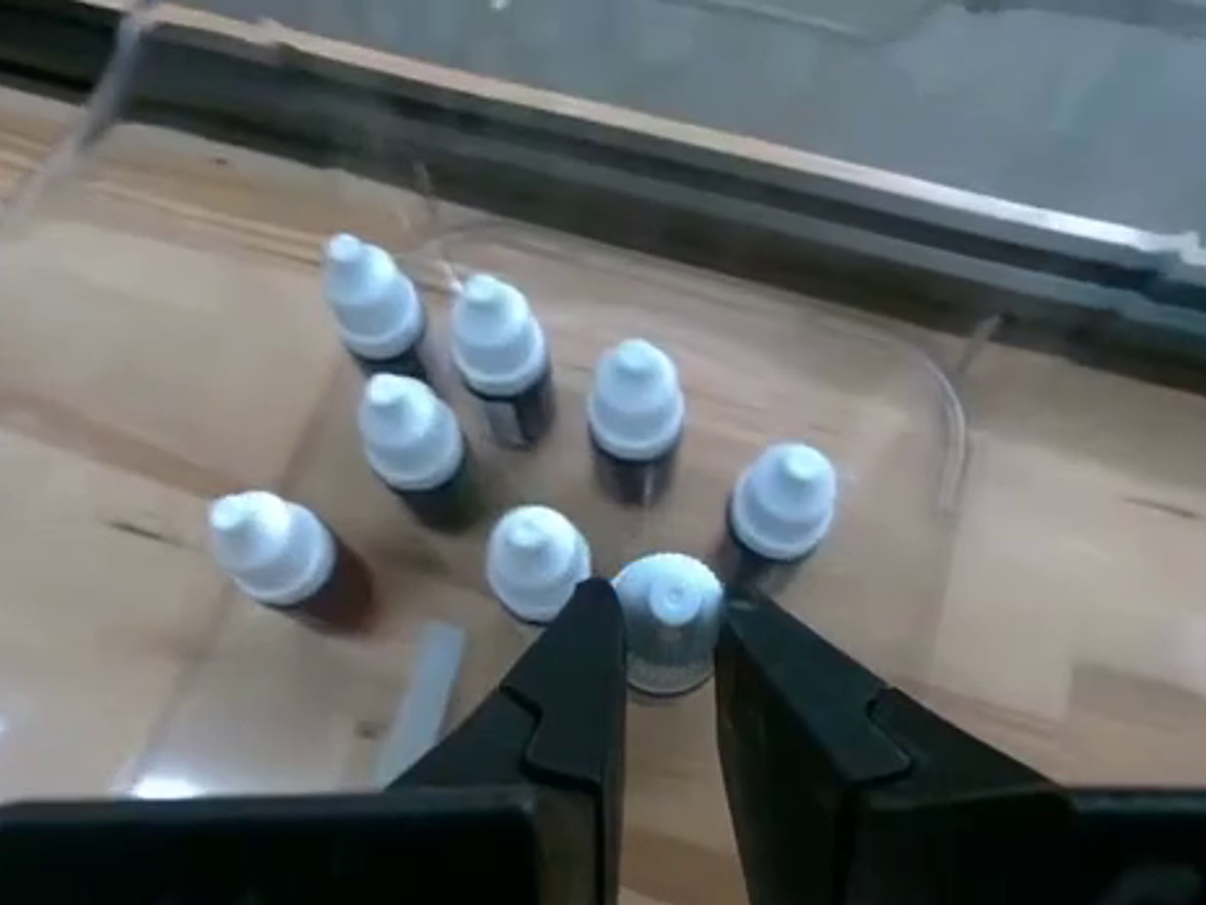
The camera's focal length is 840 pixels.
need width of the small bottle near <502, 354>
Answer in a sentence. The real width of the small bottle near <502, 354> is roughly 1.8 cm.
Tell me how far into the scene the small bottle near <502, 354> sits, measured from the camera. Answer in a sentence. In this image, the depth of the small bottle near <502, 354> is roughly 15.7 cm.
